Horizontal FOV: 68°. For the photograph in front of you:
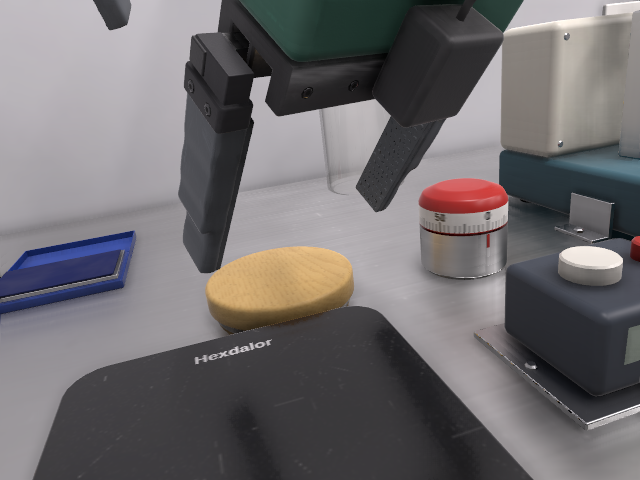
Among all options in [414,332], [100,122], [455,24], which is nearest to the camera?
[455,24]

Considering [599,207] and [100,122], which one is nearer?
[599,207]

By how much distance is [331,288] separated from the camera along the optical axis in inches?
11.34

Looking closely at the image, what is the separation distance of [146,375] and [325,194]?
1.300ft

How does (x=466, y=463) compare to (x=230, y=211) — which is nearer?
(x=466, y=463)

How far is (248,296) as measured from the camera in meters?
0.291

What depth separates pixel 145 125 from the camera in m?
0.610

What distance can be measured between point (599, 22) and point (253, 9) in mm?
361

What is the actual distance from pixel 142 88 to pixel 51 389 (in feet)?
1.430

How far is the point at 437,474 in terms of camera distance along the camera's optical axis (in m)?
0.161

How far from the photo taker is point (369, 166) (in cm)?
29.6

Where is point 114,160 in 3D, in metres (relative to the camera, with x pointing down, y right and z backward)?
(-0.103, -0.267, -0.612)

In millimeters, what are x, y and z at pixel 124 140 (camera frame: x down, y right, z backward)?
(-128, -252, -608)

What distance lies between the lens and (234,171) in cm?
18.7

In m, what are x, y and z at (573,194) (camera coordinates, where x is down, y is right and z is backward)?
(-0.038, 0.211, -0.392)

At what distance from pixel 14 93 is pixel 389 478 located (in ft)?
2.001

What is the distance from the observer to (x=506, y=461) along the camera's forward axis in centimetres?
16.3

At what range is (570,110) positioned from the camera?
0.405m

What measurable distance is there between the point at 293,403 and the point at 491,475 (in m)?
0.083

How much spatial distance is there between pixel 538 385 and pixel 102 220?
1.815 feet

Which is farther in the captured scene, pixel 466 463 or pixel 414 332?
pixel 414 332

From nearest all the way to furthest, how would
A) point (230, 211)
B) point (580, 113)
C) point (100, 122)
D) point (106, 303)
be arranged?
point (230, 211) < point (106, 303) < point (580, 113) < point (100, 122)

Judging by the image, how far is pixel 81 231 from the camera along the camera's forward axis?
1.870 feet
